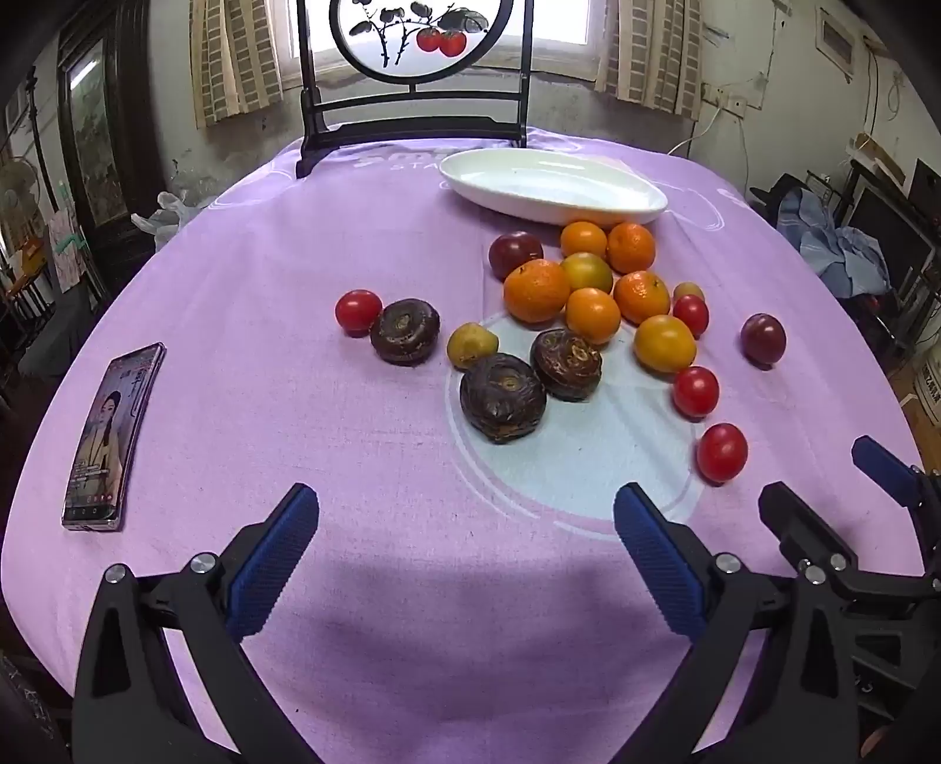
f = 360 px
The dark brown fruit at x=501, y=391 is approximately 4.4 centimetres in width.
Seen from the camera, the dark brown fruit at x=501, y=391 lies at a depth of 17.3 centimetres.
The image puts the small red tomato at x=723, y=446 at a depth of 14.9 centimetres.
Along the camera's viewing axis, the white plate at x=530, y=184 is 39.1 centimetres out.
